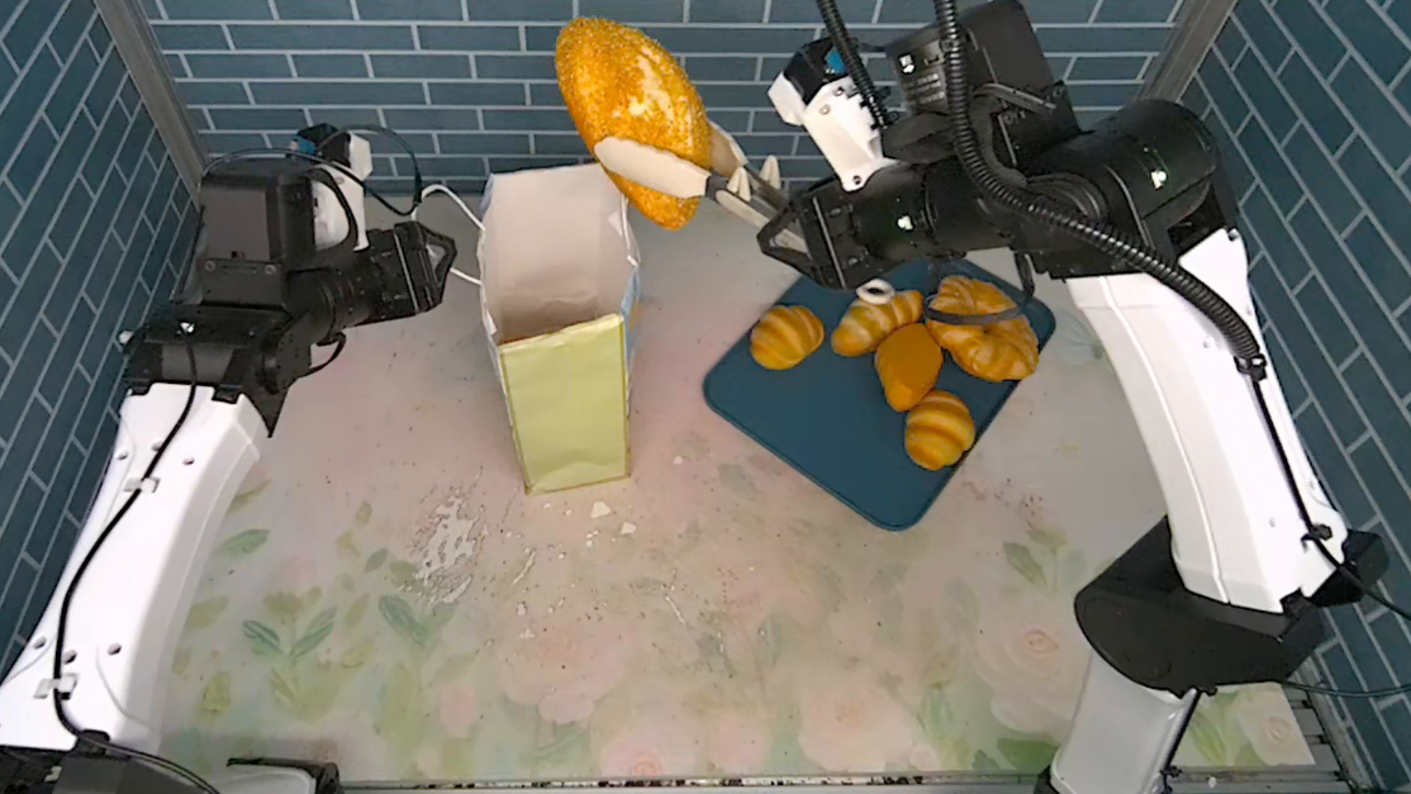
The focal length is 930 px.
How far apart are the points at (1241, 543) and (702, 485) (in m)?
0.594
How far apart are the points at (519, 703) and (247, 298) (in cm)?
47.6
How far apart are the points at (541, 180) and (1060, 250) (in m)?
0.556
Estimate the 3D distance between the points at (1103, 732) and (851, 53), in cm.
45.9
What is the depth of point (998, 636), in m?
0.876
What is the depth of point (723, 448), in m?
1.007
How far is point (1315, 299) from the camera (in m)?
0.896
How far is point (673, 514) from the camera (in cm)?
96.2
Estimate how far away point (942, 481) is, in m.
0.970
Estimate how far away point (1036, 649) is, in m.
0.871
